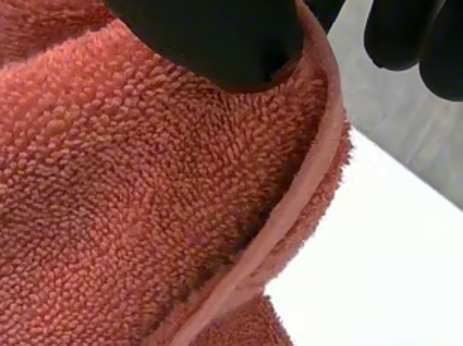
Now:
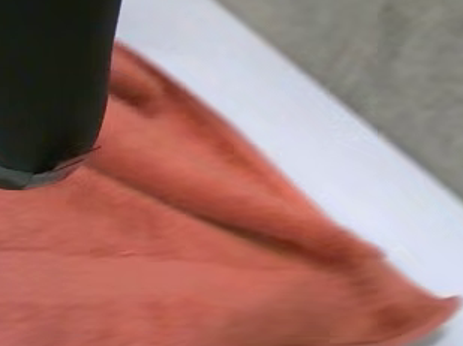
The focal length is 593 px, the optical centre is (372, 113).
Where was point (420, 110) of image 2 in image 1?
out of view
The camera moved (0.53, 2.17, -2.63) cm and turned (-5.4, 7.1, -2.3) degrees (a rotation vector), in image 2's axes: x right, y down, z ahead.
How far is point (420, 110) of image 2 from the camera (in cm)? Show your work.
Same point in image 1: out of view, so can't triangulate
Depth ≈ 62.0 cm
